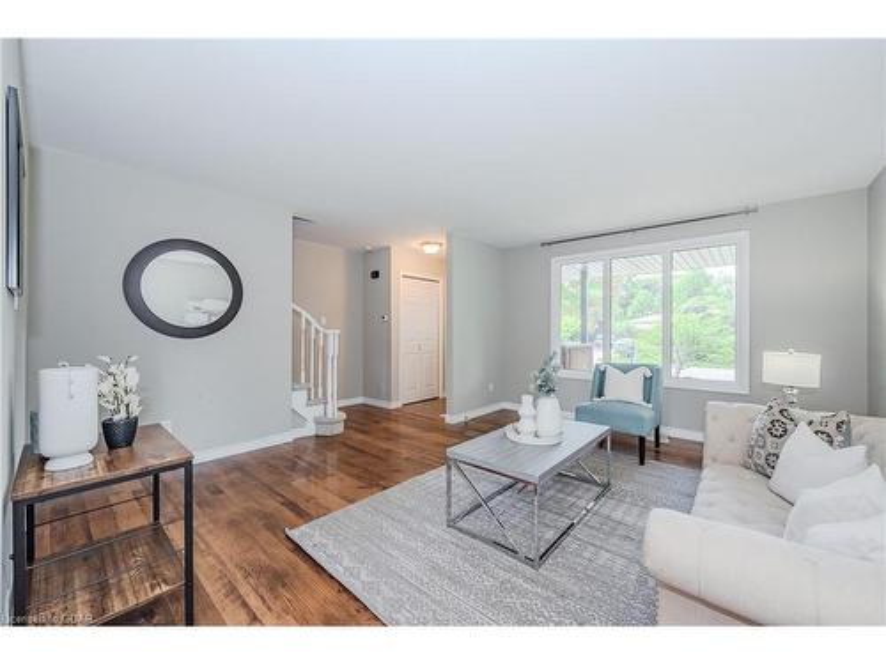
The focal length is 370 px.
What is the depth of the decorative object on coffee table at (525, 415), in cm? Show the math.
Opposite edges: (526, 394), (526, 435)
Real span ≈ 27.0 cm
Span in pixels = 435 - 394 = 41 px
Depth = focal length * real span / span in pixels = 370 * 27.0 / 41 = 243.7 cm
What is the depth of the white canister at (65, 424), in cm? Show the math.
Opposite edges: (69, 365), (69, 470)
Real span ≈ 37.9 cm
Span in pixels = 470 - 365 = 105 px
Depth = focal length * real span / span in pixels = 370 * 37.9 / 105 = 133.6 cm
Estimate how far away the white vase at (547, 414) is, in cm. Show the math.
Opposite edges: (548, 395), (550, 437)
Real span ≈ 27.0 cm
Span in pixels = sqrt((550 - 548)^2 + (437 - 395)^2) = 42 px
Depth = focal length * real span / span in pixels = 370 * 27.0 / 42 = 237.9 cm
